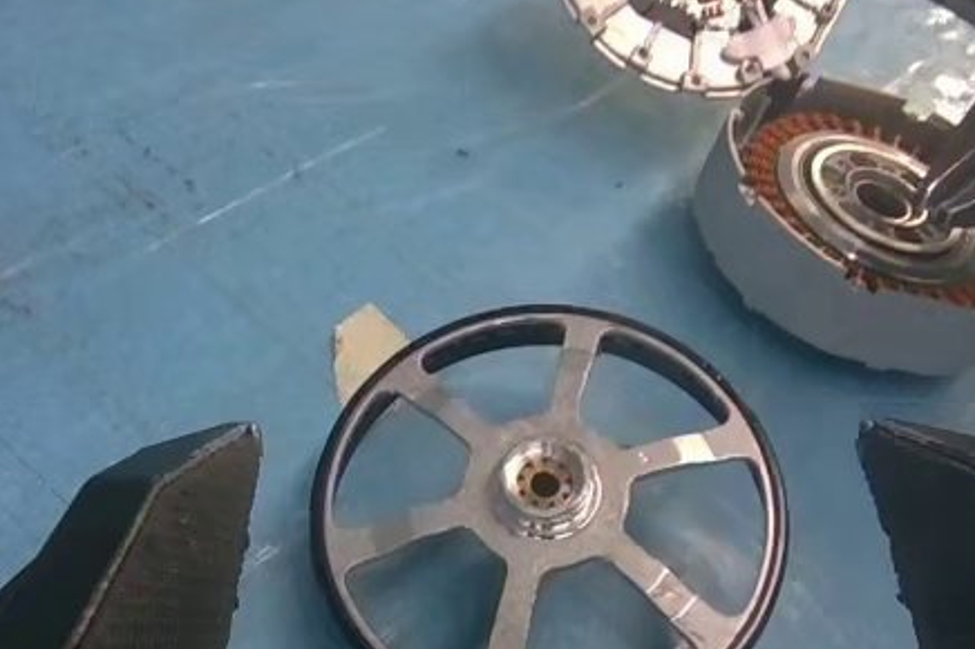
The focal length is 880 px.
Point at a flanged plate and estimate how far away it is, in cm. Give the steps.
Location: (542, 495)
Edges: (345, 629), (757, 422)
Size in the image = √((757 - 345)² + (629 - 422)²) = 461 px
Real size ≈ 8.1 cm
Distance from the camera = focal length · real size / size in the image = 880 · 8.1 / 461 = 15.5 cm
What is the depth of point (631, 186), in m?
0.257
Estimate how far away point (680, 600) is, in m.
0.145
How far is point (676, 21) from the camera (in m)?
0.252
